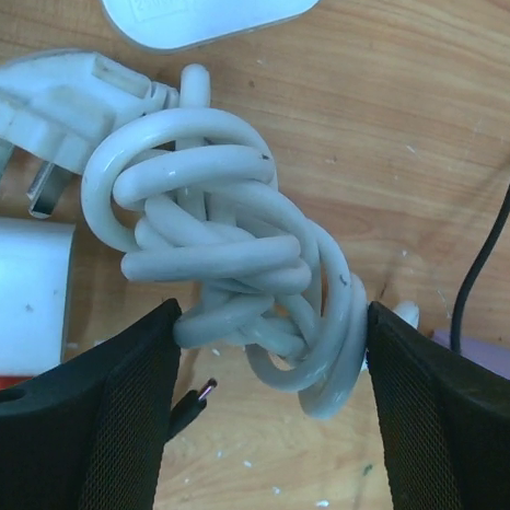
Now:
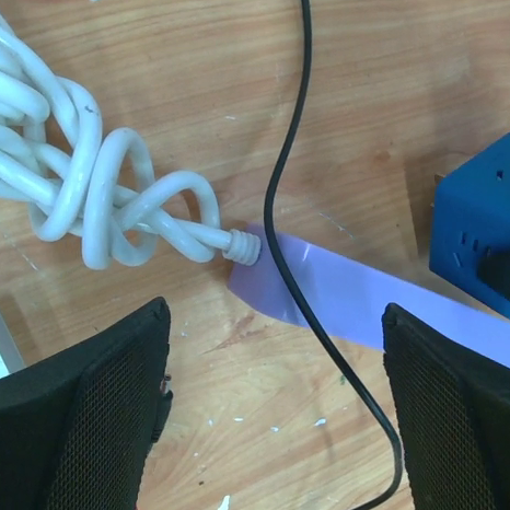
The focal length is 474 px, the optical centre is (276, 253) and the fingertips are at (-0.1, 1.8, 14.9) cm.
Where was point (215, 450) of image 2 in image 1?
[208, 484]
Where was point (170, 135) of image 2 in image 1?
[346, 136]
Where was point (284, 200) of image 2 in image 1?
[413, 260]
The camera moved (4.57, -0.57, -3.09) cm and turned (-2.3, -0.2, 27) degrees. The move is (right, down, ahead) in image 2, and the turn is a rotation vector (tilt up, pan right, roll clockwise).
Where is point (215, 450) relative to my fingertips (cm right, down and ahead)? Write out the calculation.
Same point in image 1: (208, 484)
Lens distortion: small
Without the rotation = (208, 484) rotated by (2.3, 0.2, -27) degrees = (317, 467)
Disparity in x = 317 − 215 = 102 px
Pixels from centre = 317 − 276 = 41 px
Depth = (focal length × move right − pixels from centre × move ahead) / disparity = (474 × 4.57 − 41 × (-3.09)) / 102 = (2166.18 − (-126.69)) / 102 = 2292.87 / 102 = 22.5 cm
Right of the camera = (x − centre x) × depth / focal length = (215 − 276) × 22.5 / 474 = -2.9 cm
Down from the camera = (y − centre y) × depth / focal length = (450 − 253) × 22.5 / 474 = 9.4 cm
From the fingertips = (right, down, depth) − fingertips = (-2.9, 9.4, 22.5) − (-0.1, 1.8, 14.9) = (-2.8, 7.6, 7.6) cm
Between the fingers? no
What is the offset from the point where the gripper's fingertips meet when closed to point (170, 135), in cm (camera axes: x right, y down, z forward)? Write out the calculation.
Same point in image 1: (346, 136)
Lens distortion: small
Without the rotation = (346, 136) rotated by (2.3, 0.2, -27) degrees = (283, 96)
Disparity in x = 283 − 170 = 113 px
Pixels from centre = 283 − 276 = 7 px
Depth = (focal length × move right − pixels from centre × move ahead) / disparity = (474 × 4.57 − 7 × (-3.09)) / 113 = (2166.18 − (-21.63)) / 113 = 2187.81 / 113 = 19.4 cm
Right of the camera = (x − centre x) × depth / focal length = (170 − 276) × 19.4 / 474 = -4.3 cm
Down from the camera = (y − centre y) × depth / focal length = (135 − 253) × 19.4 / 474 = -4.8 cm
From the fingertips = (right, down, depth) − fingertips = (-4.3, -4.8, 19.4) − (-0.1, 1.8, 14.9) = (-4.2, -6.6, 4.5) cm
Between the fingers? no
